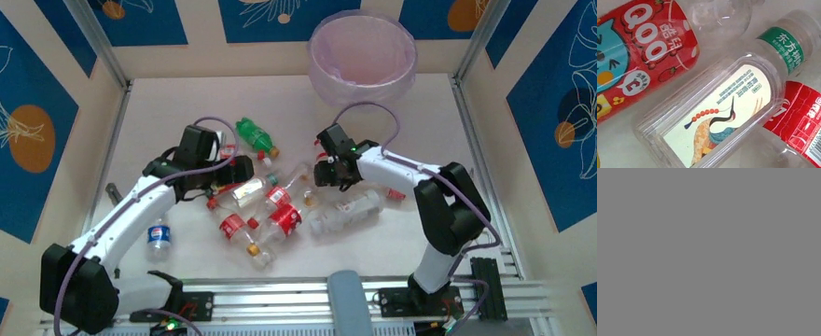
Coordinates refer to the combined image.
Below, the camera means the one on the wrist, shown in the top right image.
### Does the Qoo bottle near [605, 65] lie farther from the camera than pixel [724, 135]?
No

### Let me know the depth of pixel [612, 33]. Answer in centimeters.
15.6 cm, roughly.

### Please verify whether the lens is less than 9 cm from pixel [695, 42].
No

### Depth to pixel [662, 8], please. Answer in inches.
Somewhere near 6.6 in.

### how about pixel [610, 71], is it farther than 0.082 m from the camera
Yes

